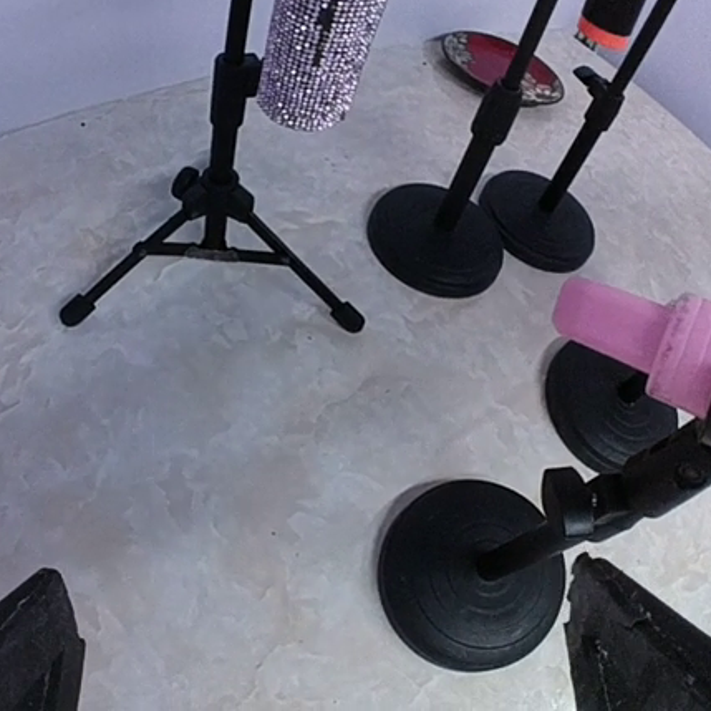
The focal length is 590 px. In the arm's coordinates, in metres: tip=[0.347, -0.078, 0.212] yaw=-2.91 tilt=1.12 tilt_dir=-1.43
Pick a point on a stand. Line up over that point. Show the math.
Stand: at (433, 237)
Going straight down, the gripper lands at: (250, 665)
Offset right in the picture ≈ 0.122 m
Offset up in the picture ≈ 0.288 m
Picture right, in the arm's axes = (cos(yaw), sin(yaw)) = (cos(-2.91), sin(-2.91)) = (-0.973, -0.230)
Picture up, in the arm's axes = (-sin(yaw), cos(yaw)) = (0.230, -0.973)
Move = offset right × picture right + offset up × picture up = 0.122 × (-0.973, -0.230) + 0.288 × (0.230, -0.973) = (-0.052, -0.308) m
Target = tip + move = (0.347, -0.078) + (-0.052, -0.308) = (0.295, -0.386) m
Length of the move = √((-0.052)² + (-0.308)²) = 0.312 m
Already lined up (within 0.02 m)? 0.312 ≥ 0.02, so no
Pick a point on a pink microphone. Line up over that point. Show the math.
Pink microphone: at (683, 342)
Going straight down, the gripper lands at: (250, 665)
Offset right in the picture ≈ 0.094 m
Offset up in the picture ≈ 0.056 m
Picture right, in the arm's axes = (cos(yaw), sin(yaw)) = (cos(-2.91), sin(-2.91)) = (-0.973, -0.230)
Picture up, in the arm's axes = (-sin(yaw), cos(yaw)) = (0.230, -0.973)
Move = offset right × picture right + offset up × picture up = 0.094 × (-0.973, -0.230) + 0.056 × (0.230, -0.973) = (-0.079, -0.076) m
Target = tip + move = (0.347, -0.078) + (-0.079, -0.076) = (0.268, -0.154) m
Length of the move = √((-0.079)² + (-0.076)²) = 0.110 m
Already lined up (within 0.02 m)? 0.110 ≥ 0.02, so no
